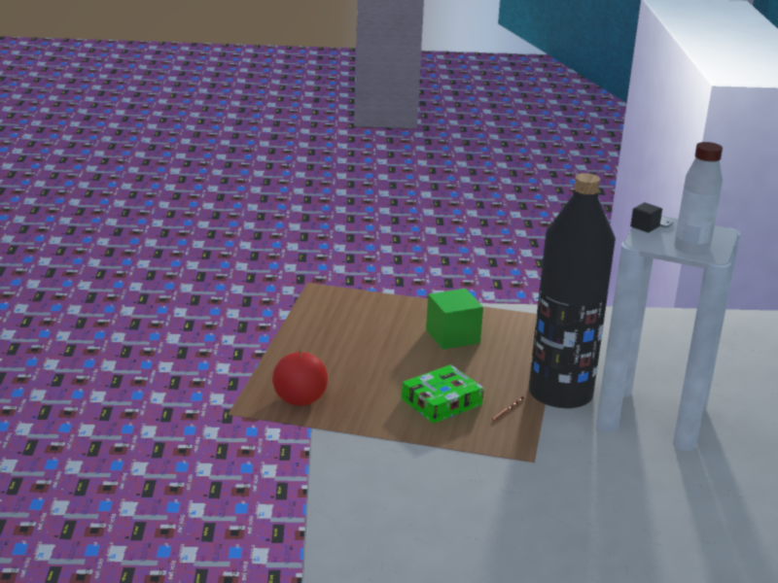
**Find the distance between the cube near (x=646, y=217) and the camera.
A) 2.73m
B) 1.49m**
B) 1.49m

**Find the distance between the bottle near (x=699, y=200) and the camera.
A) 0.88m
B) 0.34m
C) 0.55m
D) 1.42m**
D) 1.42m

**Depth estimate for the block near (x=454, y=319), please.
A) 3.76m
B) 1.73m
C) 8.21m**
B) 1.73m

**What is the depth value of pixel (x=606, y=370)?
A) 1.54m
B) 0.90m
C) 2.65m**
A) 1.54m

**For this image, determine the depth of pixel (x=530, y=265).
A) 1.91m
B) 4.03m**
B) 4.03m

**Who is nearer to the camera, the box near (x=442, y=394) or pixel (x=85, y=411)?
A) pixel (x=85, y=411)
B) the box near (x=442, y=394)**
B) the box near (x=442, y=394)

